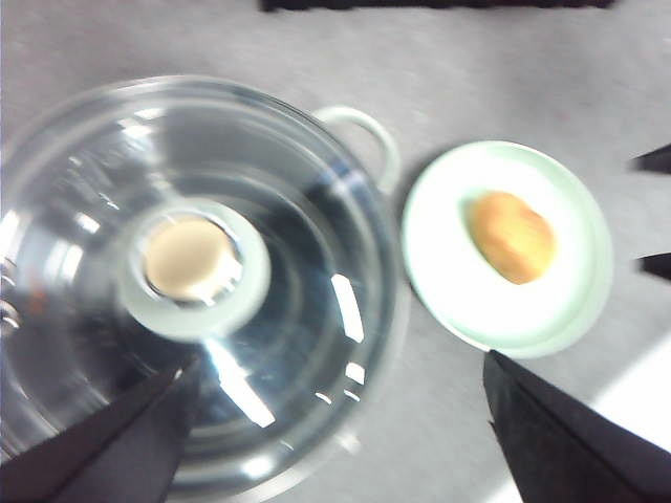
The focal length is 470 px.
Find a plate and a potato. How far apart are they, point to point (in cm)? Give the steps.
Plate: at (440, 263), depth ≈ 45.1 cm
Potato: at (511, 236), depth ≈ 42.5 cm
Gap across the image ≈ 6.3 cm
Depth gap = 45.1 - 42.5 = 2.6 cm
Straight-line distance = sqrt(gap across the image^2 + depth gap^2) = sqrt(6.3^2 + 2.6^2) = 6.8 cm
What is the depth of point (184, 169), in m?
0.35
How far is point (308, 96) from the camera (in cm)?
46.0
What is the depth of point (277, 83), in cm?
45.6
